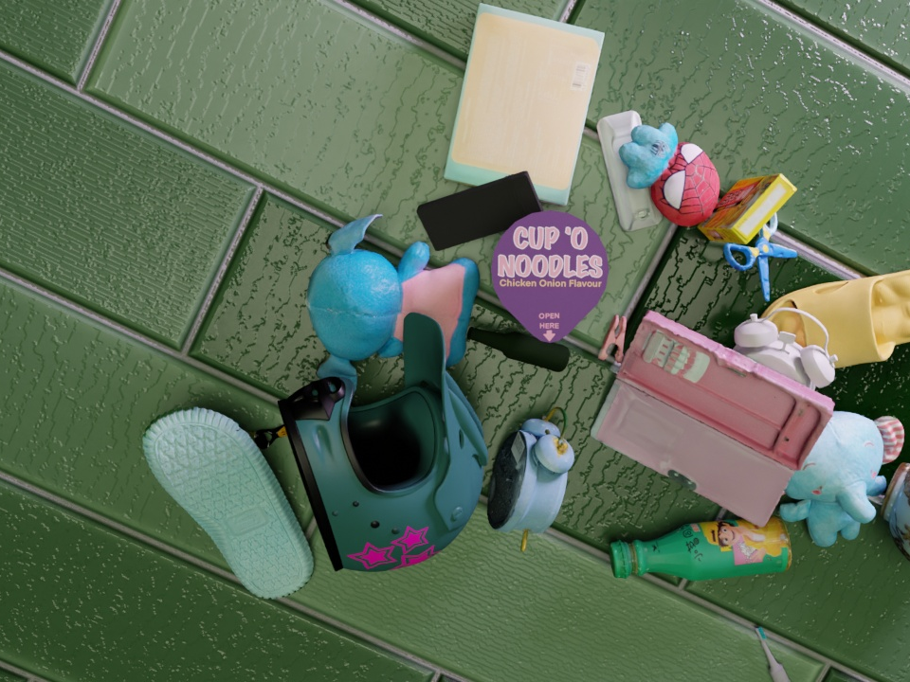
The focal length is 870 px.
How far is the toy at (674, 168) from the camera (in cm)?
97.4
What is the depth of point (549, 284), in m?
0.899
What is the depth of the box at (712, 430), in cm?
99.9
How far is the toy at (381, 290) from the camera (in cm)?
98.0
